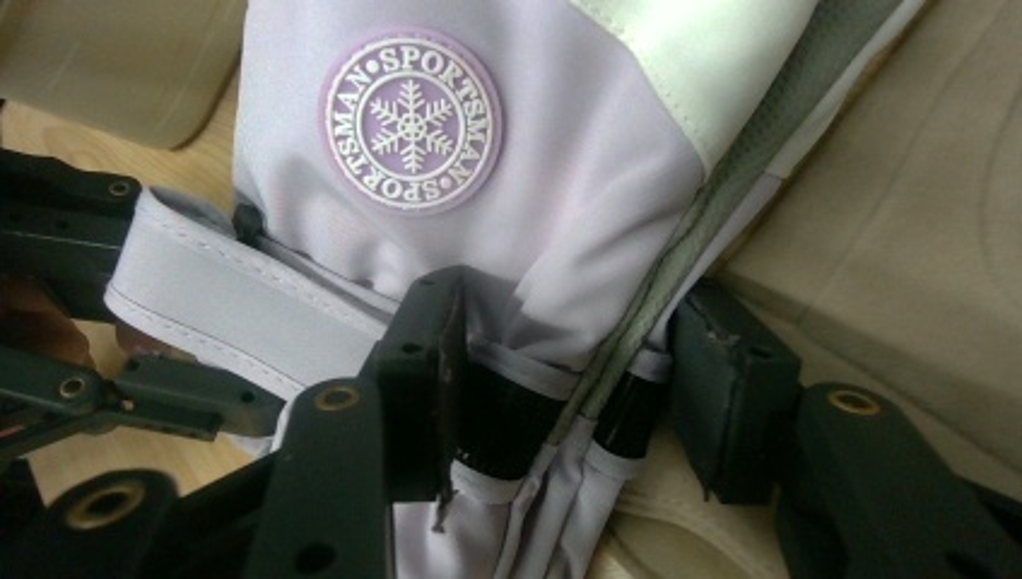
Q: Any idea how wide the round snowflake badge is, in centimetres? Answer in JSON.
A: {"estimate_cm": 3.1}
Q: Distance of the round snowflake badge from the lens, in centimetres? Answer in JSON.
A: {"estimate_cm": 8.8}
